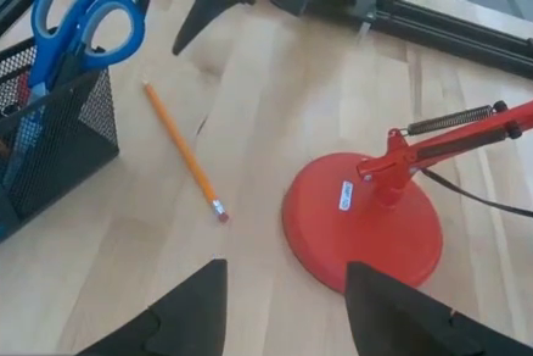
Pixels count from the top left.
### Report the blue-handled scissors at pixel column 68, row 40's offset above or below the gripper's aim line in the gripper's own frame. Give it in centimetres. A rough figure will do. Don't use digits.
Eight centimetres up.

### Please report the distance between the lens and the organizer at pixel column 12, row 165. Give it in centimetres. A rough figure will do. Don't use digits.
Twenty-seven centimetres.

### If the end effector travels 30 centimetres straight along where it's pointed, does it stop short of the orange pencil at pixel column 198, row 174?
No.

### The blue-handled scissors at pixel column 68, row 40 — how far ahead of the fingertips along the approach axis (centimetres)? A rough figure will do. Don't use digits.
Twenty centimetres.

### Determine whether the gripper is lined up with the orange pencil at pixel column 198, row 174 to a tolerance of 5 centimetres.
No.

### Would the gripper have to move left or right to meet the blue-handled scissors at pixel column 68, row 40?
Left.

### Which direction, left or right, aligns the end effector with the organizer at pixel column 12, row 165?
Left.

